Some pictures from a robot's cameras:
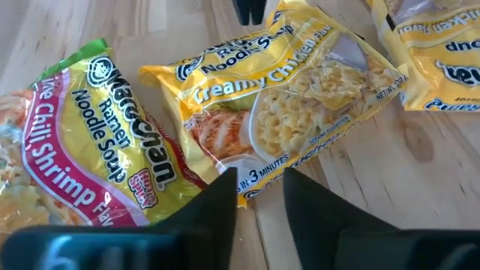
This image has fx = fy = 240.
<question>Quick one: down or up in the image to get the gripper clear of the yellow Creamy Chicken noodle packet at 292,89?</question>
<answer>down</answer>
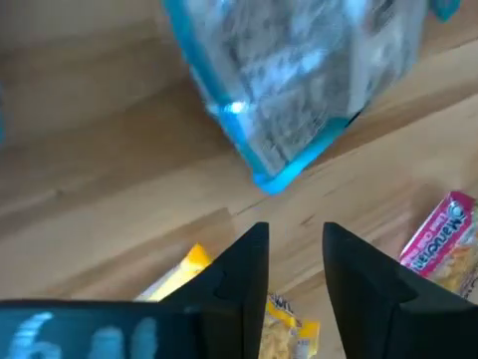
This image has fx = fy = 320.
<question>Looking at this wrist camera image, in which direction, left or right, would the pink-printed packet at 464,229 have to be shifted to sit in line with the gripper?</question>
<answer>left</answer>
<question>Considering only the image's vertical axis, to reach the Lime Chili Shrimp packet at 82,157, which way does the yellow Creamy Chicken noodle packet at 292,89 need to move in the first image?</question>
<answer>down</answer>
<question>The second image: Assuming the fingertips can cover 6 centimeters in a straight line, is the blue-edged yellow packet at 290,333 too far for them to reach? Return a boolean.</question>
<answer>true</answer>
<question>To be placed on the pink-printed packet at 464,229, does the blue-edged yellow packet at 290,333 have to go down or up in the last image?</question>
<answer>up</answer>
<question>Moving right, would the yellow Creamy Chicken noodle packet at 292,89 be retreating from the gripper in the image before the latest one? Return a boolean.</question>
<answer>true</answer>
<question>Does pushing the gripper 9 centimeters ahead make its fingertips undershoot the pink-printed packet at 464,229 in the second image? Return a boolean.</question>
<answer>true</answer>
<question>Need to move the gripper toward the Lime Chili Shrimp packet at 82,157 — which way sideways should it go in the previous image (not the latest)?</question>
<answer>left</answer>
